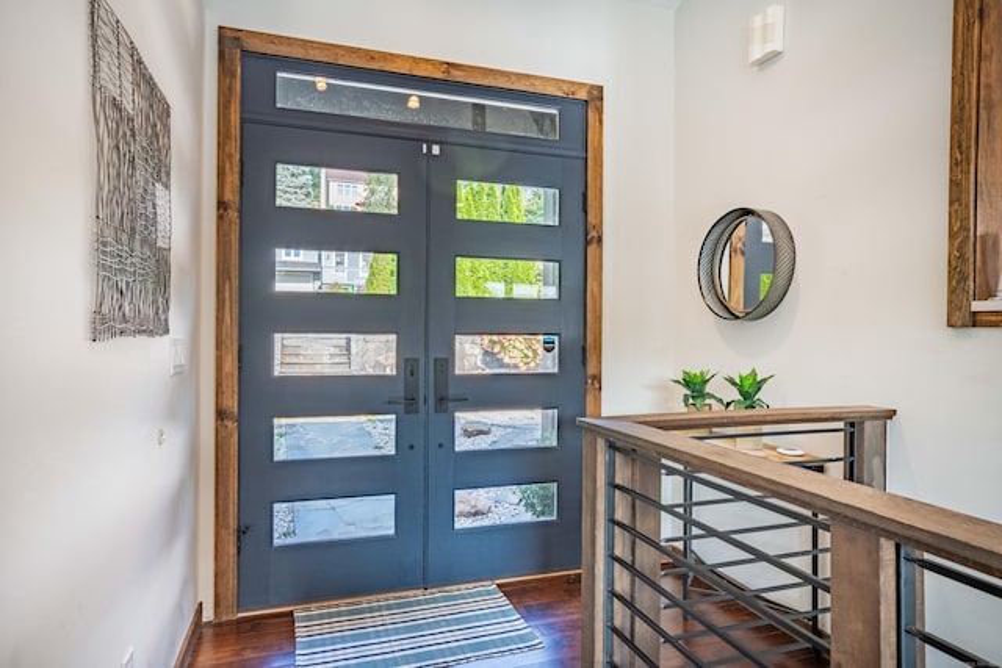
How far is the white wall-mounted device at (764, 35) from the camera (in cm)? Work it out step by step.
Edge pixels: (767, 6), (766, 62)
Actual span ~ 26.6 cm
Span in the image = sqrt((767 - 766)**2 + (62 - 6)**2) = 56 px
Focal length ~ 590 px
Distance = focal length * actual span / span in the image = 590 * 26.6 / 56 = 280.2 cm
